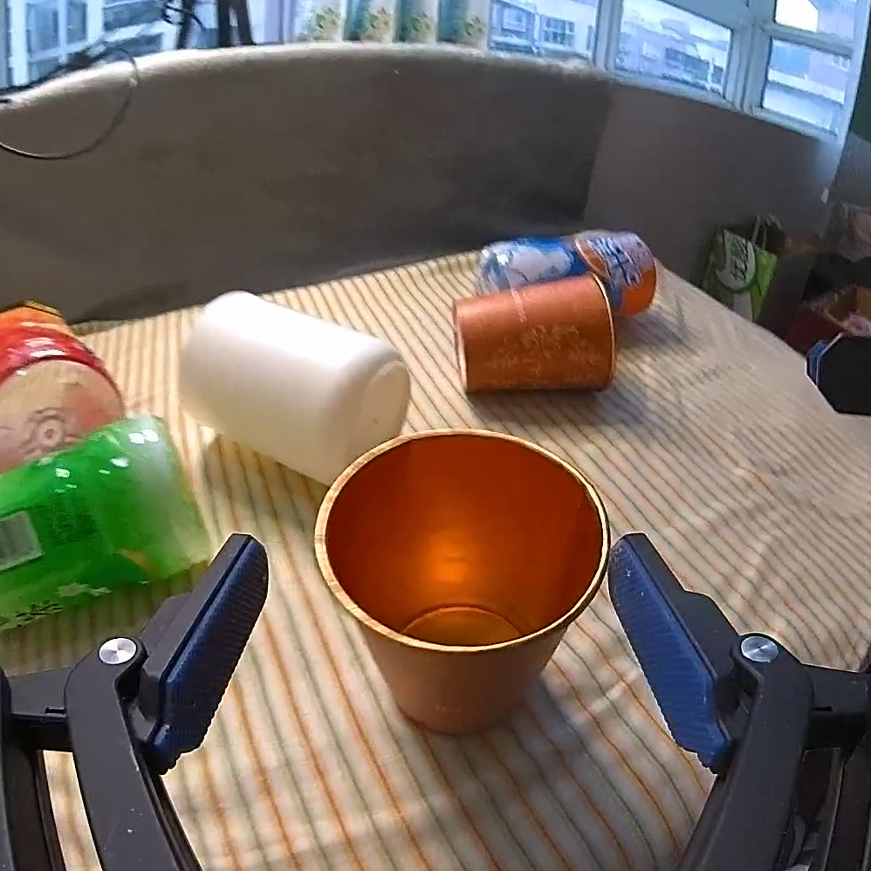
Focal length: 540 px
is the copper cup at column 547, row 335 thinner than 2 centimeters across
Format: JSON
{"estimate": false}
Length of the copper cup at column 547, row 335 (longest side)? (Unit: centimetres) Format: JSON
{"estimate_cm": 9}
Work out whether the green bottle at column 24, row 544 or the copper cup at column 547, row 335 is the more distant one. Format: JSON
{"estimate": "copper cup"}
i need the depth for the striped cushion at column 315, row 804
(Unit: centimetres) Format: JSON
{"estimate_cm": 13}
